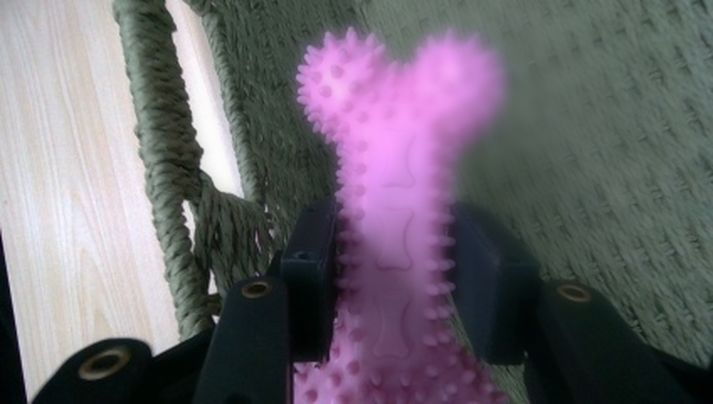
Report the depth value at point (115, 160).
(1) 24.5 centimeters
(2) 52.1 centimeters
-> 1
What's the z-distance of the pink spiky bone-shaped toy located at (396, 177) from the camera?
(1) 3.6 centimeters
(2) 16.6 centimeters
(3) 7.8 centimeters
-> 3
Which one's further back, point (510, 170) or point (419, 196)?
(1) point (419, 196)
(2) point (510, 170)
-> 2
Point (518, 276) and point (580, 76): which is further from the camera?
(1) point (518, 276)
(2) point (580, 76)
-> 2
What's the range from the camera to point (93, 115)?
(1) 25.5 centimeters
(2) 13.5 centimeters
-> 1
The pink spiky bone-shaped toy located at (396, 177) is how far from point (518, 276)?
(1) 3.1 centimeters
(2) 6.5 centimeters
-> 1
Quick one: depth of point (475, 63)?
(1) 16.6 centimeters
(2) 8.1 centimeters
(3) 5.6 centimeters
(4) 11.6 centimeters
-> 2
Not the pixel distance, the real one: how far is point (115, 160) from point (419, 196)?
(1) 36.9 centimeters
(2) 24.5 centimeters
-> 2
